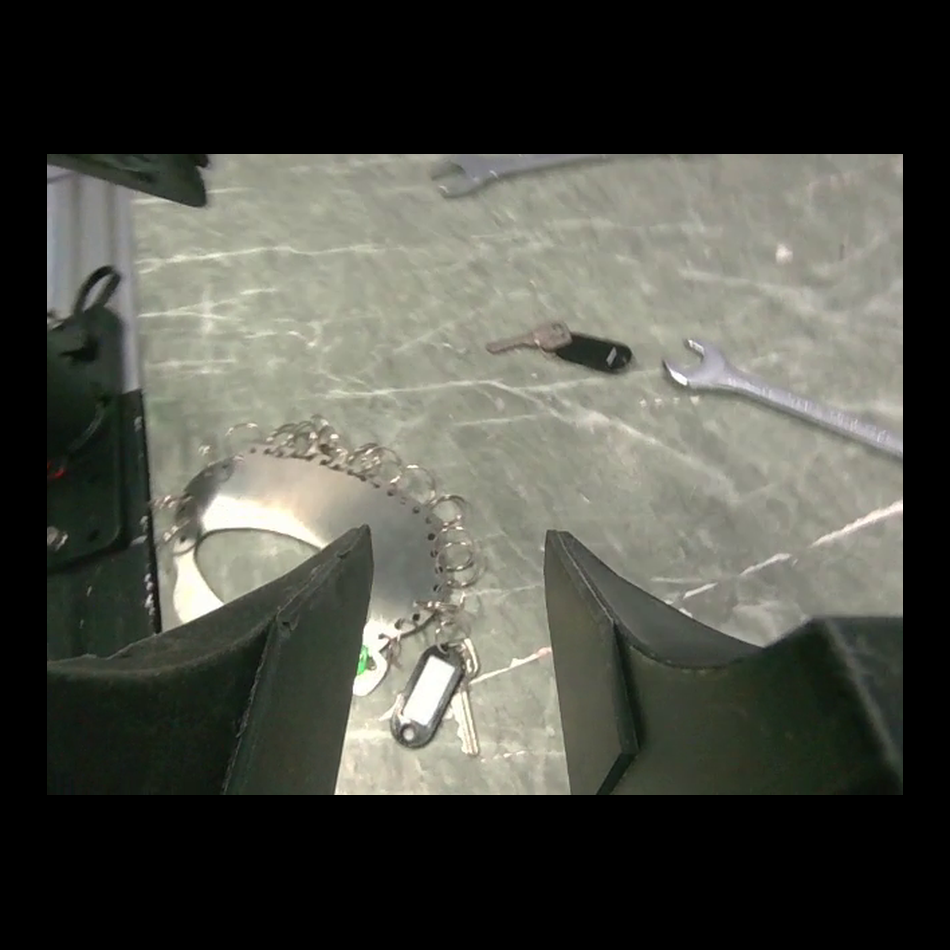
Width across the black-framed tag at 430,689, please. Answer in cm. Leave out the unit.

2.3

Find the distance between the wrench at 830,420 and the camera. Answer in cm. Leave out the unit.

32.0

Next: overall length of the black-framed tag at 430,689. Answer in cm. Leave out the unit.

5.0

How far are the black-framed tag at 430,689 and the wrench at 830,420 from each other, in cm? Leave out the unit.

25.8

